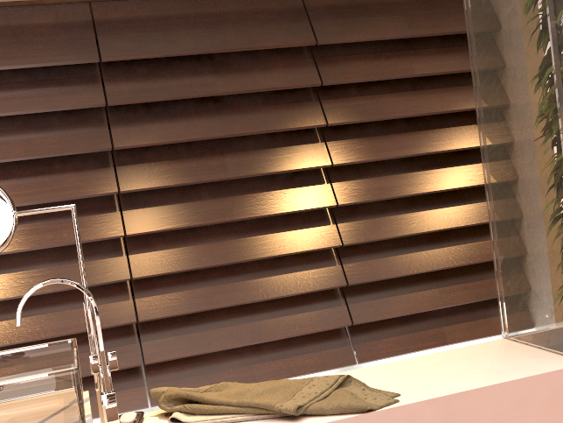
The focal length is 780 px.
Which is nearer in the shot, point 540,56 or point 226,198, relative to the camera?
point 540,56

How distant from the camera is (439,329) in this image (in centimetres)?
382

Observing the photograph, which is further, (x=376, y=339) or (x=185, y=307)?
(x=376, y=339)

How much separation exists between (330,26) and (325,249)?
1046 millimetres

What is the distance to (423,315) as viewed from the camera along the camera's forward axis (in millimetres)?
3840

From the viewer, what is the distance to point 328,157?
364cm

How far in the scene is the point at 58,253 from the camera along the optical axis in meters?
3.38

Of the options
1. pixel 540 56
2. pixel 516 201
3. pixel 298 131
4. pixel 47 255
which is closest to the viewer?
pixel 540 56

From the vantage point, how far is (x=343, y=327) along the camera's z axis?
3.65 meters

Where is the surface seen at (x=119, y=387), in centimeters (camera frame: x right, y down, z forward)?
(-71, 77, 342)

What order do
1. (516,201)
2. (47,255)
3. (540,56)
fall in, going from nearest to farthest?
(540,56) → (516,201) → (47,255)

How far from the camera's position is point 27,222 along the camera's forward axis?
10.9ft

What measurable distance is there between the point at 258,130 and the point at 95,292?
1.02 metres

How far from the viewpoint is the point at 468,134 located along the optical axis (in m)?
3.85

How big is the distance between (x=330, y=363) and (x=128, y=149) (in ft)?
4.44

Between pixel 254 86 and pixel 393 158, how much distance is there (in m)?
0.79

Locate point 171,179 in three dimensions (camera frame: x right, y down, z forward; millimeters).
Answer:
(-483, -139, 3436)

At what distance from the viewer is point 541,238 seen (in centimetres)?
182

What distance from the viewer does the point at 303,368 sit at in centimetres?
360

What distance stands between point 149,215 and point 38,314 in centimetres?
63

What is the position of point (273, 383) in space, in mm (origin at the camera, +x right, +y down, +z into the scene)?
(-19, 386, 1743)

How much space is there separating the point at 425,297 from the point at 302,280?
0.64 meters

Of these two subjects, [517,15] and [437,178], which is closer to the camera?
[517,15]
